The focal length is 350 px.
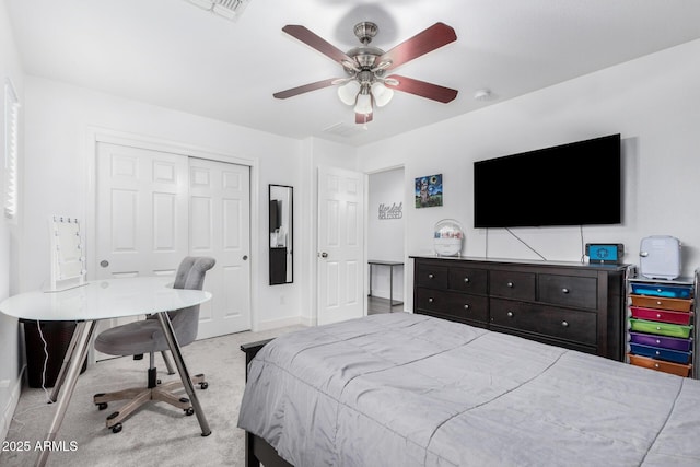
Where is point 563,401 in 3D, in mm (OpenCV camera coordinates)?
(638, 503, 1037)

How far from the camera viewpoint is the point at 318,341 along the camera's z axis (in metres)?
1.56

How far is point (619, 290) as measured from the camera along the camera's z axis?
2369 millimetres

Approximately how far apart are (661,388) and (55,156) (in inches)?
166

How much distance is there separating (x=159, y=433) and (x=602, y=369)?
91.2 inches

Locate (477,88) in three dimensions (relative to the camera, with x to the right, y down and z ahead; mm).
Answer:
(1121, -1280, 3057)

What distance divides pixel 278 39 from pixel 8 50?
168cm

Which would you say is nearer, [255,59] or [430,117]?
[255,59]

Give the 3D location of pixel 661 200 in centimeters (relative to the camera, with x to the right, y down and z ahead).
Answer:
(222, -23, 248)

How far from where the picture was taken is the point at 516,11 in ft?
6.72

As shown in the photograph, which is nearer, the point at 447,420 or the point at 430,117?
the point at 447,420

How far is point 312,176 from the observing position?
4.55 m

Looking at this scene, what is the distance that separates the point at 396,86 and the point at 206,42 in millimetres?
1345

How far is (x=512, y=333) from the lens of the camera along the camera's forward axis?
2768 mm

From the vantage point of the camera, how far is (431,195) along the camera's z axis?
13.2ft

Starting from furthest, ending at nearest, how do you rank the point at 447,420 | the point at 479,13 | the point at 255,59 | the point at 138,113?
the point at 138,113, the point at 255,59, the point at 479,13, the point at 447,420

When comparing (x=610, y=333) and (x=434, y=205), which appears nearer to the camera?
(x=610, y=333)

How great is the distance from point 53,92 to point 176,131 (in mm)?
1010

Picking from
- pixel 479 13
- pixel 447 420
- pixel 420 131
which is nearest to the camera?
pixel 447 420

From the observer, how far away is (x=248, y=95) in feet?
10.7

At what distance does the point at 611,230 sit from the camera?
2.71 m

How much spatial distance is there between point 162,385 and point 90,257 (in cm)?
153

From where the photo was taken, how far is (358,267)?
4969 millimetres
